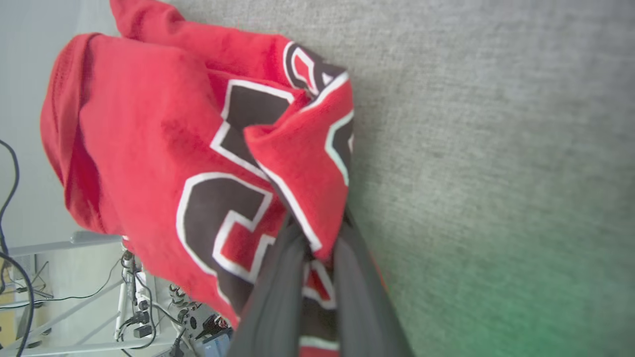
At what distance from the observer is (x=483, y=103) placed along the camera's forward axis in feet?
0.22

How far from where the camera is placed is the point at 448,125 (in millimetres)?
72

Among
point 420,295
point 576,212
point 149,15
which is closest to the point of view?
point 576,212

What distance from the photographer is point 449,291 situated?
0.07 metres

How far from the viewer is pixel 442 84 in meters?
0.07

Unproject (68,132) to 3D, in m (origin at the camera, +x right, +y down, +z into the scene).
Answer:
(-0.148, -0.026, 0.138)

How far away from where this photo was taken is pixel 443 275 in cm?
7.6

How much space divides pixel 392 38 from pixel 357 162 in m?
0.04

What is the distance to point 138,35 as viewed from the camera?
0.14 meters

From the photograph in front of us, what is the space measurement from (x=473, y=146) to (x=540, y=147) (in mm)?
15

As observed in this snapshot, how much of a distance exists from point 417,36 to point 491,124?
35mm

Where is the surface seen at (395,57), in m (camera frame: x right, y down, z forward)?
(0.026, -0.040, 0.081)

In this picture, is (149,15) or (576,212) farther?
(149,15)

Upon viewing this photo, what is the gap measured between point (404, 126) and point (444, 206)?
0.092ft

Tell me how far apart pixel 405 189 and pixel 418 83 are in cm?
3.4

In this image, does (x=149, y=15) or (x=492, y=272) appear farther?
(x=149, y=15)

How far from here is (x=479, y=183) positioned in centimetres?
6.8

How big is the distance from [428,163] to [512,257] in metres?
0.03

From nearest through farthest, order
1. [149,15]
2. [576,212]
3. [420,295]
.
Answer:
[576,212] → [420,295] → [149,15]

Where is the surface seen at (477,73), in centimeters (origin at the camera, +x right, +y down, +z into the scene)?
(4.5, -2.9, 6.6)

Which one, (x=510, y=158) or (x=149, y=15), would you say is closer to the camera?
(x=510, y=158)

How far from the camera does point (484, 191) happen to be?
6.7cm

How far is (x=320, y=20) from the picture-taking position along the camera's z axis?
0.317 ft
